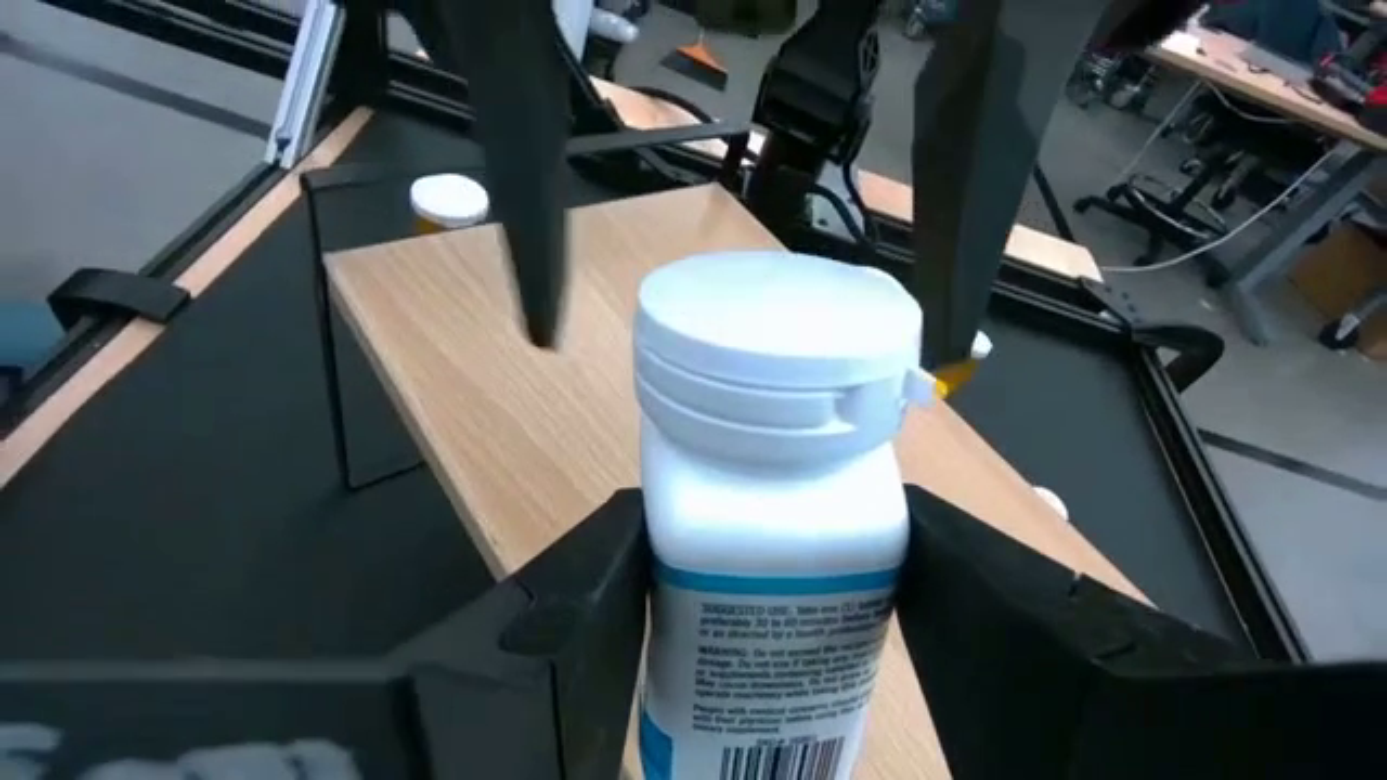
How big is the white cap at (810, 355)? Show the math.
Real span ≈ 3.6 cm
Edges: (636, 355), (917, 355)
Apparent span = 917 - 636 = 281 px
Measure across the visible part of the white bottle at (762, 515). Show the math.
Real span ≈ 3.3 cm
Edges: (649, 515), (906, 515)
Apparent span = 906 - 649 = 257 px
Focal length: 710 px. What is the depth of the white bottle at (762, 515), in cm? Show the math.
Distance = focal length * real span / apparent span = 710 * 3.3 / 257 = 9.1 cm
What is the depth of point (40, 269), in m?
1.351
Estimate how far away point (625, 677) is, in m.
0.085
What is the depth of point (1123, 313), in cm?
66.7
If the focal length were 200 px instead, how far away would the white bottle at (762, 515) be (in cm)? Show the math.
Distance = focal length * real span / apparent span = 200 * 3.3 / 257 = 2.6 cm
